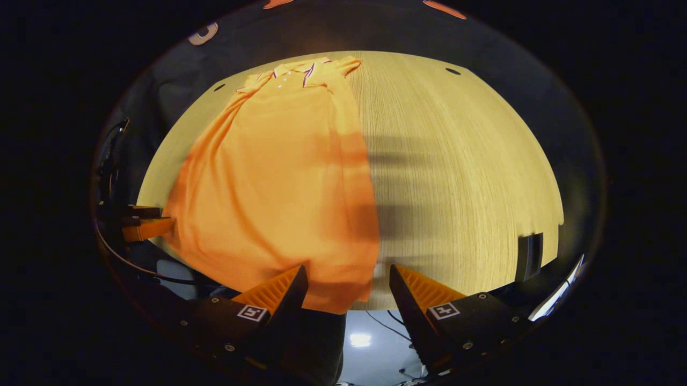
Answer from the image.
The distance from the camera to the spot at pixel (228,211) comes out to 0.18 metres.
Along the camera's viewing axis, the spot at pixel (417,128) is 0.21 metres out.
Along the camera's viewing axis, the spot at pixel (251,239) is 0.17 metres out.
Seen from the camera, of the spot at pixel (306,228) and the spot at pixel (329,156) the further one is the spot at pixel (329,156).
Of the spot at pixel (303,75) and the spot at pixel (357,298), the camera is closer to the spot at pixel (357,298).
